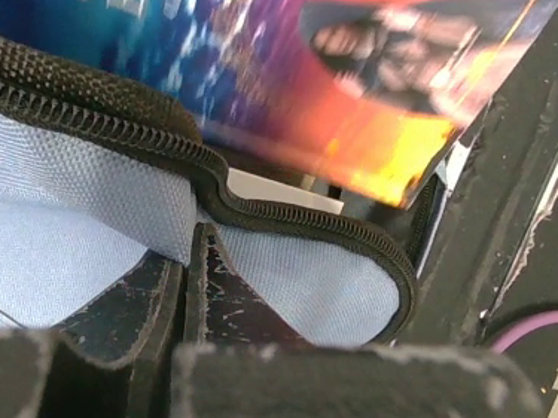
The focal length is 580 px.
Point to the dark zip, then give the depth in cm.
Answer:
(14, 73), 12.1 cm

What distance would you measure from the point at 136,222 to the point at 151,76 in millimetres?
102

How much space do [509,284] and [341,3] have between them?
0.761 ft

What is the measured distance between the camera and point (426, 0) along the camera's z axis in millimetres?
193

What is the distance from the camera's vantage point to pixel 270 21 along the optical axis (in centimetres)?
20.0

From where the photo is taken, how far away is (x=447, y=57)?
21.2 cm

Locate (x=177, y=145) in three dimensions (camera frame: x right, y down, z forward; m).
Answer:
(-0.023, -0.015, 0.132)

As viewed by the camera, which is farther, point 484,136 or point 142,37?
point 484,136

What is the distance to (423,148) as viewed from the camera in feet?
0.80

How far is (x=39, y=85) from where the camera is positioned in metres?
0.12

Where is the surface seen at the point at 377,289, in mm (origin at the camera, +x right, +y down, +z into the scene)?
(31, 26, 195)

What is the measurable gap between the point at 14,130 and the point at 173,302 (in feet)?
0.21

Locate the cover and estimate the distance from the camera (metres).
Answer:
(235,0), 0.194 metres

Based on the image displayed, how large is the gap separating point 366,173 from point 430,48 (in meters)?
0.07

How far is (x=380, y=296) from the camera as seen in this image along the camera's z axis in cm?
19.7

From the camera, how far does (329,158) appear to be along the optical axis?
250mm

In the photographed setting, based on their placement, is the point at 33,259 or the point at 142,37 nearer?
the point at 33,259

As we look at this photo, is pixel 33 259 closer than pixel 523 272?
Yes

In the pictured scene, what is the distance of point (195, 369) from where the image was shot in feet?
0.11
